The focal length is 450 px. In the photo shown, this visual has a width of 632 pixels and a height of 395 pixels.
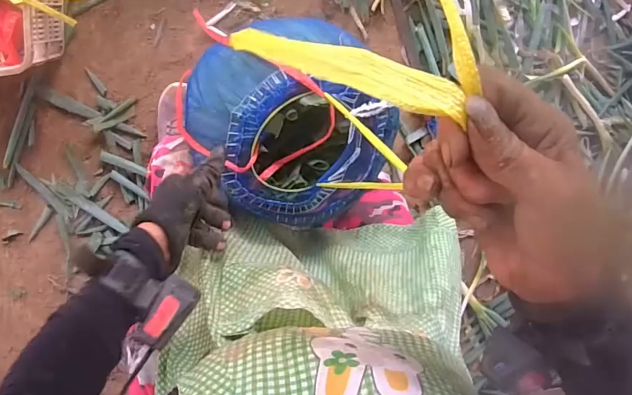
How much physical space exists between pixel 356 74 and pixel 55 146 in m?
1.192

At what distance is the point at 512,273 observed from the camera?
0.669 feet

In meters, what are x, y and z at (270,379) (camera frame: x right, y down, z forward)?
(-0.026, 0.110, 0.251)

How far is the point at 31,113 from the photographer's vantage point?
1.035 meters

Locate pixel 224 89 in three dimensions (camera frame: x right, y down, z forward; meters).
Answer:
(-0.109, -0.129, 0.514)

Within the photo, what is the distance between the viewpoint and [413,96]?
0.180m

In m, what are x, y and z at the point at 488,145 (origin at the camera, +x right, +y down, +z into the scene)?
(0.073, -0.021, 0.177)

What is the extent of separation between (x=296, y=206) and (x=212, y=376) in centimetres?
31.1

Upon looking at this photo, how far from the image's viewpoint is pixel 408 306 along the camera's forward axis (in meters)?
0.509

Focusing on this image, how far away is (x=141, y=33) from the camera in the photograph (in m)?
1.025

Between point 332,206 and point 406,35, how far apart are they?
75.9cm

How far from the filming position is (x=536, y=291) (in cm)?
20.0

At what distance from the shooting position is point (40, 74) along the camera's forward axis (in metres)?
1.006

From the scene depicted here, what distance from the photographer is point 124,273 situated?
0.349m

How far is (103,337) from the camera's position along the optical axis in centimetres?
32.3
